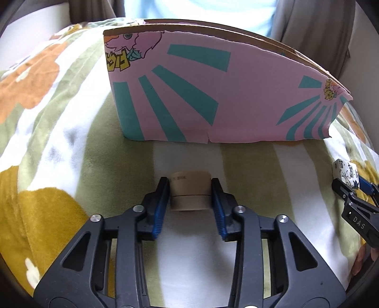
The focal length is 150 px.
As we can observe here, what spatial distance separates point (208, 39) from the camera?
0.07 meters

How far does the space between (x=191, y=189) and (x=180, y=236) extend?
1.62 inches

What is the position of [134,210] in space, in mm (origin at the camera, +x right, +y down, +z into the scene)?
(-32, 39, 75)

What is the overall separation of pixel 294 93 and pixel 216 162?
0.339 ft

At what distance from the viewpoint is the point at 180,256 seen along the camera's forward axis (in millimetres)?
86

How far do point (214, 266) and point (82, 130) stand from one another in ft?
0.60

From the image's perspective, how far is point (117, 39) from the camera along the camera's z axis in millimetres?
63

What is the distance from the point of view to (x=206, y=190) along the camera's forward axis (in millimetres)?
100

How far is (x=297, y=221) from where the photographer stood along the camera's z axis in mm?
106

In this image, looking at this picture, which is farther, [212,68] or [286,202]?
[286,202]

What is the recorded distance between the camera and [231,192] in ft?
0.41

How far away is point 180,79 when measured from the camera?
0.09 m

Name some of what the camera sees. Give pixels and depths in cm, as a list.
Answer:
- pink cardboard box (213, 94): 10.3 cm
- brown tape roll (190, 190): 9.6 cm

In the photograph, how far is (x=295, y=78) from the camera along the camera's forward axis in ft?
0.30

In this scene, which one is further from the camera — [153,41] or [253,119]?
[253,119]

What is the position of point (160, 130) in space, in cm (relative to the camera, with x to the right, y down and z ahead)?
(-2.6, -1.3, 13.0)

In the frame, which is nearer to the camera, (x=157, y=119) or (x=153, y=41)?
(x=153, y=41)

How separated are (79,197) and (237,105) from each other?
0.16m
